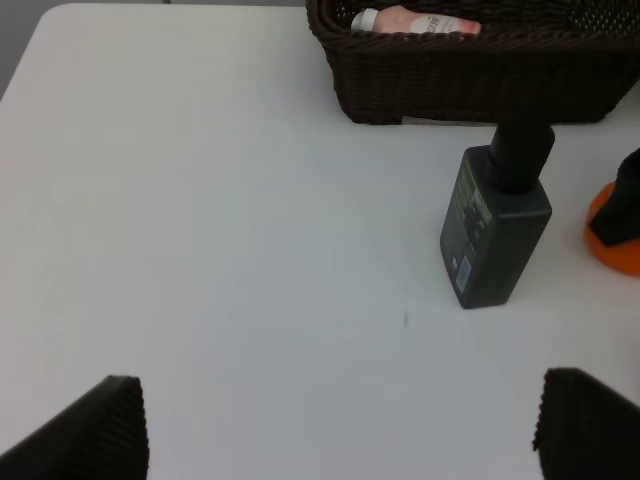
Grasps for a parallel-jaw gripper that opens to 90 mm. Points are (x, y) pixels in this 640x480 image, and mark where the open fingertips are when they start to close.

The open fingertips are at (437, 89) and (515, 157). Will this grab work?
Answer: No

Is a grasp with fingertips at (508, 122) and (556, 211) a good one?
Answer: Yes

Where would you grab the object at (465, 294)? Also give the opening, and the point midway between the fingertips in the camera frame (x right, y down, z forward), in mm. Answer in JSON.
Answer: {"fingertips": [[473, 134], [553, 204]], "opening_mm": 69, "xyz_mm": [115, -41, 365]}

